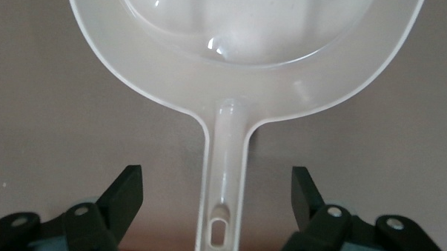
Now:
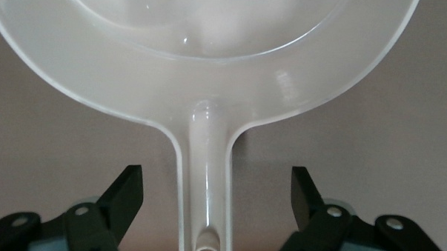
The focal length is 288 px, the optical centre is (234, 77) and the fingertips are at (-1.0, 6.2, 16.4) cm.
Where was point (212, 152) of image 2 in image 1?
[232, 141]
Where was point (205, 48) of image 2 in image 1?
[231, 55]
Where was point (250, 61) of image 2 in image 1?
[268, 70]
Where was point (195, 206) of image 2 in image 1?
[213, 185]
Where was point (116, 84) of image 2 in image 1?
[159, 79]
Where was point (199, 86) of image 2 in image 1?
[225, 87]
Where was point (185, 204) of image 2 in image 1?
[206, 181]
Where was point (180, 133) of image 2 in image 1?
[209, 122]
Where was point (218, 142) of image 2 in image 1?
[238, 133]
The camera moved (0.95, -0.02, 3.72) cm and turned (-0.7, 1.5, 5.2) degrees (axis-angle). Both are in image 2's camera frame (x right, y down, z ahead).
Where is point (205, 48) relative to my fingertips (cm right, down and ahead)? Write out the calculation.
Match in image 1: (231, 55)
Lens distortion: small
With the camera's turn undone = (231, 55) rotated by (0.7, -1.5, -5.2) degrees = (221, 52)
Disparity in x = 221 - 205 = 16 px
Pixels from centre = 221 - 234 = -13 px
Depth = (focal length * move right - pixels from centre * move ahead) / disparity = (288 * 0.95 - (-13) * 3.72) / 16 = (273.6 - (-48.36)) / 16 = 321.96 / 16 = 20.1 cm
Right of the camera = (x - centre x) * depth / focal length = (205 - 234) * 20.1 / 288 = -2.0 cm
Down from the camera = (y - centre y) * depth / focal length = (48 - 77) * 20.1 / 288 = -2.0 cm
Offset = (right, down, depth) - fingertips = (-2.0, -2.0, 20.1) - (-1.0, 6.2, 16.4) = (-1.0, -8.2, 3.7) cm
If I closed now, would that point be between the fingertips? no
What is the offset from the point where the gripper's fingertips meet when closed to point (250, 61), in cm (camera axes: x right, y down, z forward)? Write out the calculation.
Match in image 1: (268, 70)
Lens distortion: small
With the camera's turn undone = (268, 70) rotated by (0.7, -1.5, -5.2) degrees = (259, 64)
Disparity in x = 259 - 250 = 9 px, too small to triangulate
Depth by eye: about 19.3 cm
Right of the camera = (x - centre x) * depth / focal length = (250 - 234) * 19.3 / 288 = 1.1 cm
Down from the camera = (y - centre y) * depth / focal length = (61 - 77) * 19.3 / 288 = -1.1 cm
Offset = (right, down, depth) - fingertips = (1.1, -1.1, 19.3) - (-1.0, 6.2, 16.4) = (2.1, -7.3, 2.9) cm
If I closed now, would that point be between the fingertips? no
